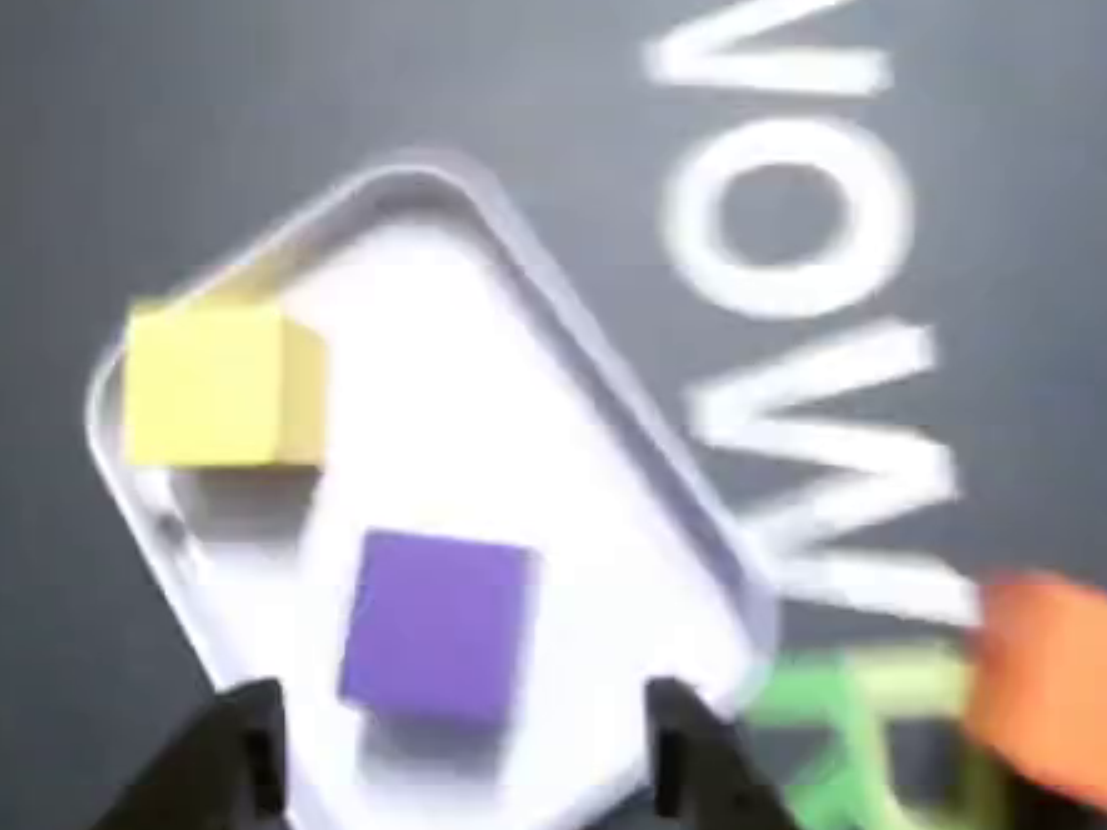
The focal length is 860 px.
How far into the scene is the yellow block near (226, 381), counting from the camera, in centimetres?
15
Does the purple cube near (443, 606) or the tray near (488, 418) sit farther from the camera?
tray
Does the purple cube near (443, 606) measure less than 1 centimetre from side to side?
No
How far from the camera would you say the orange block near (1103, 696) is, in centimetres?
12
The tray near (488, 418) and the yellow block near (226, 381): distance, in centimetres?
5
